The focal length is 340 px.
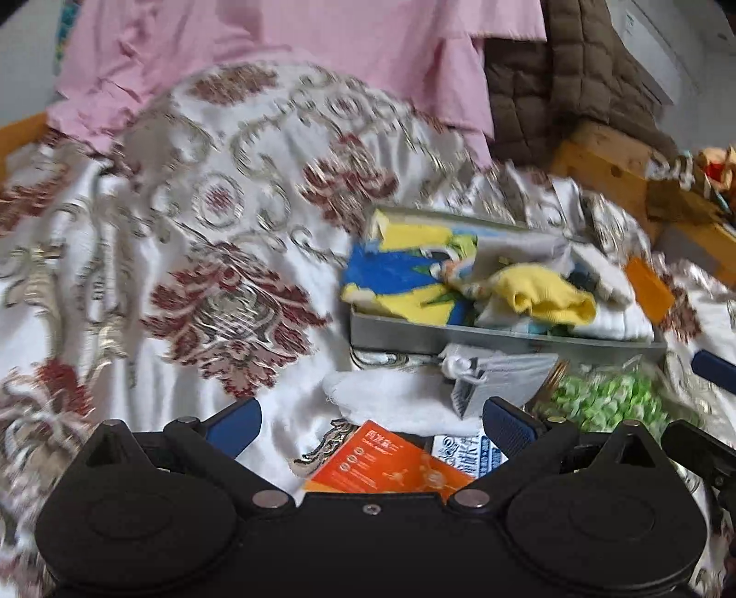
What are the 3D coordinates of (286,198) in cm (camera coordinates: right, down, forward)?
(-11.3, -15.7, 42.4)

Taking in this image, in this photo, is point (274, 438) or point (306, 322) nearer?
point (274, 438)

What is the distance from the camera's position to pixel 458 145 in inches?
23.53

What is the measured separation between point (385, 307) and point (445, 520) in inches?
8.86

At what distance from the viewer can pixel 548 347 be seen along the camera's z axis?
271 millimetres

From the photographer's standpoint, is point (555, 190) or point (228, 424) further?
point (555, 190)

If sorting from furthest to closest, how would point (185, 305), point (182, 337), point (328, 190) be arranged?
1. point (328, 190)
2. point (185, 305)
3. point (182, 337)

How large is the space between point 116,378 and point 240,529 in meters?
0.151

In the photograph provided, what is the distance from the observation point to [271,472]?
0.589 ft

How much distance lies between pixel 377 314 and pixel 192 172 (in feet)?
0.993

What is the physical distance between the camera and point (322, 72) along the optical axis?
52.9 cm

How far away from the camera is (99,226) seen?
198 mm

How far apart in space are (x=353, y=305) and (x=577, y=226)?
46.7 centimetres

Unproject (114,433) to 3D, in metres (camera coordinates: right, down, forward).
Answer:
(-0.078, 0.035, 0.078)

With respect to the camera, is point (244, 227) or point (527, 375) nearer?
point (527, 375)

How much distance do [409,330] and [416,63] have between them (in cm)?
82.7

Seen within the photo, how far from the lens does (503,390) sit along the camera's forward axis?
0.706 ft

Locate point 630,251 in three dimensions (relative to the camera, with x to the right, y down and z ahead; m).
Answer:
(0.412, -0.106, 0.429)

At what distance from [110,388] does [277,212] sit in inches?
12.53

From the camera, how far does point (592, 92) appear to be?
48.4cm

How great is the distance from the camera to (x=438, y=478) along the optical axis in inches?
6.33

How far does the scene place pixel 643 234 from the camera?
0.427 metres

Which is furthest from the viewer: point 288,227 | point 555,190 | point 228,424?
point 555,190
